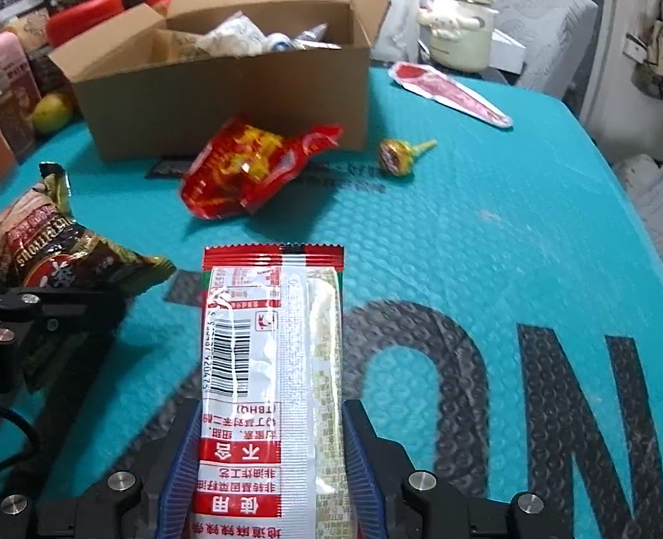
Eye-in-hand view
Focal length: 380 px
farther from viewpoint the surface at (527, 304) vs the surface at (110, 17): The surface at (110, 17)
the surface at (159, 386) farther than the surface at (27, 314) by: 5.5 centimeters
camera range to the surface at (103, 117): 24.9 centimeters
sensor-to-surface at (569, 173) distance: 27.7 centimeters
